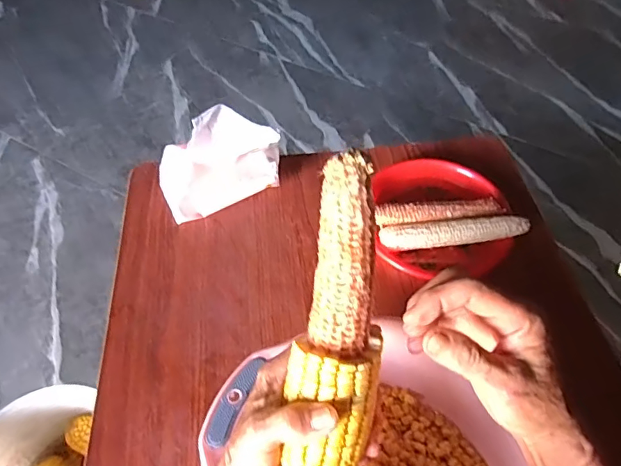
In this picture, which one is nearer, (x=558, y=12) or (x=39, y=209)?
(x=39, y=209)

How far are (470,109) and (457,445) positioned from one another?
143.6 centimetres

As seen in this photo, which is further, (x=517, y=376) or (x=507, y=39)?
(x=507, y=39)

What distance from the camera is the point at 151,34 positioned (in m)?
1.872

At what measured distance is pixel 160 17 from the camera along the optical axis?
1968mm

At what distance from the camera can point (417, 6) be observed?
2.297m

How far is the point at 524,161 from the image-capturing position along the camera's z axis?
1454 millimetres

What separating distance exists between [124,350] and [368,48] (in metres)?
1.696

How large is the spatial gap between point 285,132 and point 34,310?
87.0cm

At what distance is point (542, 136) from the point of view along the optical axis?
166.0cm

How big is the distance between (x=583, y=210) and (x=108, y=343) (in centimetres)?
158.9

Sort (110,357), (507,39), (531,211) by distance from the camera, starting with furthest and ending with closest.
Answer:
(507,39) > (531,211) > (110,357)

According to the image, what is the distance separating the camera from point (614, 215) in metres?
1.584

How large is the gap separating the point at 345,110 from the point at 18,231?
1055 millimetres

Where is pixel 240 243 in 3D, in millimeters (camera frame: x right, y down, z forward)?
(-96, 15, 639)

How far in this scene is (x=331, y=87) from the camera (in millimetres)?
1677

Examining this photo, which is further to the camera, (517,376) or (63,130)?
(63,130)

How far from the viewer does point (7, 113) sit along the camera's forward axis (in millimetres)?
1489

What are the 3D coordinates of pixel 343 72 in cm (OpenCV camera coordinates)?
(12.3, -59.4, 174.5)

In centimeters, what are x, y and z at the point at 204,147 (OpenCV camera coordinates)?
(-14.4, -11.7, 63.3)

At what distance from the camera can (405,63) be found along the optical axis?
1843mm

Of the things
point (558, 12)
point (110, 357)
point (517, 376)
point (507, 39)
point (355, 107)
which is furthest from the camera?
point (558, 12)

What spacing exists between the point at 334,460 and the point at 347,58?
69.29 inches
